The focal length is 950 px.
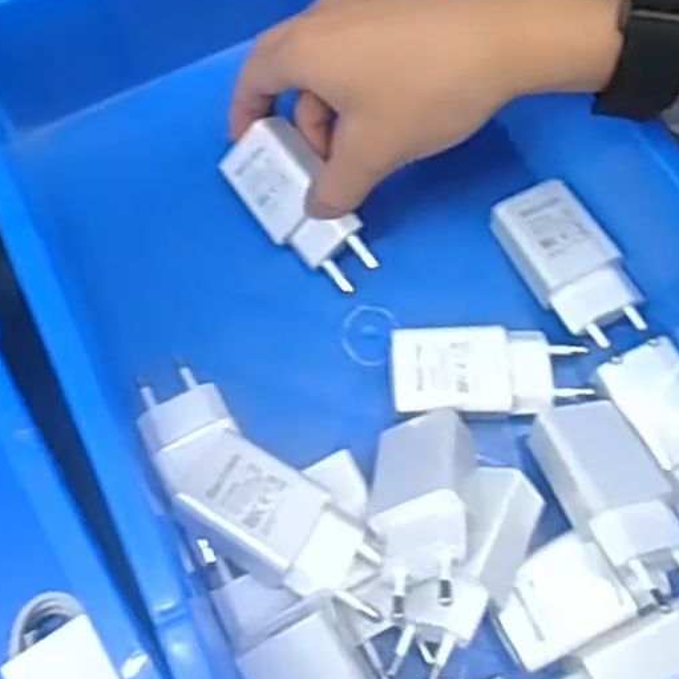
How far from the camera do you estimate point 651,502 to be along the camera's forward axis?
377mm

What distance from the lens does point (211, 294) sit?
0.440 meters

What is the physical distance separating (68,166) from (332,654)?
246 millimetres

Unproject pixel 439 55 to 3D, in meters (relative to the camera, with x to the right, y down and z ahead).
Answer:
(0.036, -0.104, 0.337)

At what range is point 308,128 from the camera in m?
0.421

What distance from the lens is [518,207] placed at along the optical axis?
1.393 ft

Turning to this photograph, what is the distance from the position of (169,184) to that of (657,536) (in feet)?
0.840

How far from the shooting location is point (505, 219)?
1.389 ft

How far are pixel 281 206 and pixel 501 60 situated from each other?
12.9cm

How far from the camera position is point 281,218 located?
0.421 m

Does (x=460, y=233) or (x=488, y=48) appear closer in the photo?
(x=488, y=48)

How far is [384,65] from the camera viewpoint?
0.345 metres

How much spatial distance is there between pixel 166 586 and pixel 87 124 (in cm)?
22.0

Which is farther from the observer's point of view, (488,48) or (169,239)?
(169,239)

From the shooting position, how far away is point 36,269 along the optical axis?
334mm

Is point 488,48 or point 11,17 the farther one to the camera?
point 11,17

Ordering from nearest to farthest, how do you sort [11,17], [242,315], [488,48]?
[488,48]
[11,17]
[242,315]

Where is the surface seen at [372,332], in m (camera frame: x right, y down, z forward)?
(0.014, -0.005, 0.432)

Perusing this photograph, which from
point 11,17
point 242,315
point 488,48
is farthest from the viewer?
point 242,315

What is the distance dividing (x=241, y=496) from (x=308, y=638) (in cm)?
5.3

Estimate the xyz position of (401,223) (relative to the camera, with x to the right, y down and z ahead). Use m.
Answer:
(0.029, -0.056, 0.445)

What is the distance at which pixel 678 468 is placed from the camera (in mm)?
399

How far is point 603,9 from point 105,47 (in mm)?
235
